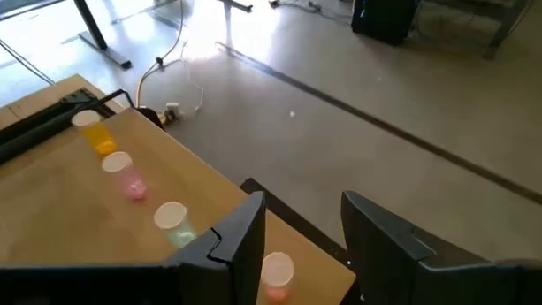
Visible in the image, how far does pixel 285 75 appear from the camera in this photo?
7.244 feet

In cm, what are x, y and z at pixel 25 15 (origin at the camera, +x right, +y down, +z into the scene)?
(-242.0, -135.0, 289.1)

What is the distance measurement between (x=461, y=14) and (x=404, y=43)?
2.862 ft

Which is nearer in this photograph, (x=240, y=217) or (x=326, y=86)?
(x=240, y=217)

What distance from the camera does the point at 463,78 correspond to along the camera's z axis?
2.19 meters

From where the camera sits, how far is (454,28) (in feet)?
8.82

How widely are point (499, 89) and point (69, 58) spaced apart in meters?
3.42

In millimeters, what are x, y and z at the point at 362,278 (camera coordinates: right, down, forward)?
(28, 39, 86)

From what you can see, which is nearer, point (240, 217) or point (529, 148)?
point (240, 217)

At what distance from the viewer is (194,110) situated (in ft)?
6.37

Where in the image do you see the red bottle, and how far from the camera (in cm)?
(277, 276), 22.0 cm

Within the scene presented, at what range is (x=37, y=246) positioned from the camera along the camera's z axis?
0.30 m

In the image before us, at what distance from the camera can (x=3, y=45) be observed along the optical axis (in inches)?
99.24

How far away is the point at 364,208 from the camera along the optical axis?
88mm

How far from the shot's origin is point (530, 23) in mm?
2780

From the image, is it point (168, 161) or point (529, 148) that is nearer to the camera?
point (168, 161)

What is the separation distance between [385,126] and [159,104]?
4.957 ft

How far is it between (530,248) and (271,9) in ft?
9.27
